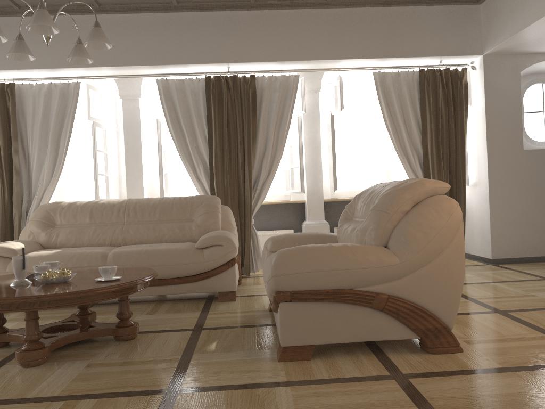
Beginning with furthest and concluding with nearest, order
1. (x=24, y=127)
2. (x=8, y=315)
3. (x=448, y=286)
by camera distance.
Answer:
1. (x=24, y=127)
2. (x=8, y=315)
3. (x=448, y=286)

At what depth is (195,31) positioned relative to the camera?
5026mm

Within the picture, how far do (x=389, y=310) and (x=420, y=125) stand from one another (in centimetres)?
347

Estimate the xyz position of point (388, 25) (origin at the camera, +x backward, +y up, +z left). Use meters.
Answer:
(-5.12, 1.94, -1.26)

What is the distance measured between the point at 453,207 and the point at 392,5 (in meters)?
3.43

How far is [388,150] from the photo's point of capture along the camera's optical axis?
615 cm

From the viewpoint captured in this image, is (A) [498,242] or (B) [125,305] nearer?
(B) [125,305]

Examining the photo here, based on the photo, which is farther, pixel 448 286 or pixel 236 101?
pixel 236 101

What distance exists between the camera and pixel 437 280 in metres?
2.39

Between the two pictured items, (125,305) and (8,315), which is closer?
(125,305)

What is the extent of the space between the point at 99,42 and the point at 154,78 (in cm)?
259

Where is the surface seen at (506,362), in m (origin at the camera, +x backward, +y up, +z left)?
(-2.22, -0.74, -1.10)

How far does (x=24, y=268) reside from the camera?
270 cm

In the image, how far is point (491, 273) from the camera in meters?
4.60

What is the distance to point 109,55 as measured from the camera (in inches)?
196

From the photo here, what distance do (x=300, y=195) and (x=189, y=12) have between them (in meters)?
2.49

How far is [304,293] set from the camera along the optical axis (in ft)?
7.67

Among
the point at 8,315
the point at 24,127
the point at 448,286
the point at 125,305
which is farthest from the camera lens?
the point at 24,127

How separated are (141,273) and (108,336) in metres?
0.46

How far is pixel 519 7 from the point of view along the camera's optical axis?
446 centimetres

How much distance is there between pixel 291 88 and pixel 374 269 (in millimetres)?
3327

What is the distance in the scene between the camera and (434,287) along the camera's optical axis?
2.38m

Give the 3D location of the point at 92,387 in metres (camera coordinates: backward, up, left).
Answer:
(-2.13, -0.83, 0.81)
